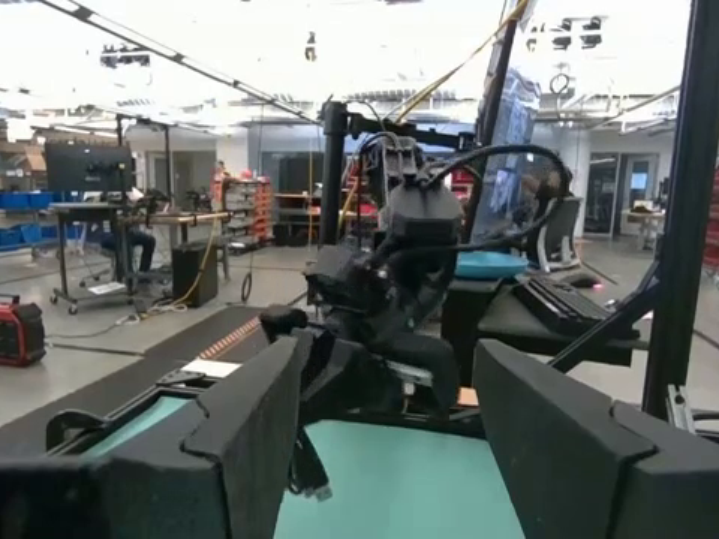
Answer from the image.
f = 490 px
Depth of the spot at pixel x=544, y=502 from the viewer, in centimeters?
around 7.7 centimeters
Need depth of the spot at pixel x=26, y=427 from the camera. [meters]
around 2.340 meters
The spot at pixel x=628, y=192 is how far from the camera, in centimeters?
around 540.0 centimeters
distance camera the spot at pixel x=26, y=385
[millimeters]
around 3008 millimeters
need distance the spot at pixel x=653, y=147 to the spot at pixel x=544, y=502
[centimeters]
around 630.0 centimeters
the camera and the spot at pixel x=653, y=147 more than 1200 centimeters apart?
no
